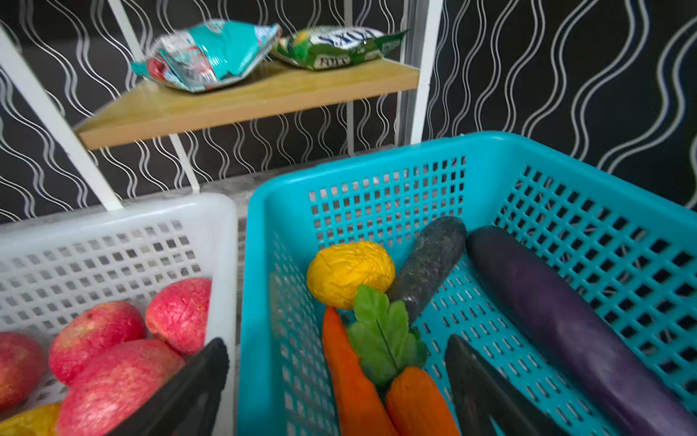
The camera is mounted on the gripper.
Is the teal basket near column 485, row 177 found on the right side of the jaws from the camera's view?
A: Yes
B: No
A
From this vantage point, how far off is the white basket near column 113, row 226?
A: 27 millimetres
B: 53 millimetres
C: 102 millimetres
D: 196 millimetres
D
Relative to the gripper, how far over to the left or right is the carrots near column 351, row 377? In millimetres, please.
right 11 millimetres
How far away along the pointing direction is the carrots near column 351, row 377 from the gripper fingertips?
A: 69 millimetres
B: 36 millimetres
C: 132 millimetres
B
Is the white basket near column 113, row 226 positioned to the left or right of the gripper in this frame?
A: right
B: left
B
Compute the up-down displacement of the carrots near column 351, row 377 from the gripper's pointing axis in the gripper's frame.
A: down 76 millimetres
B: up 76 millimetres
A
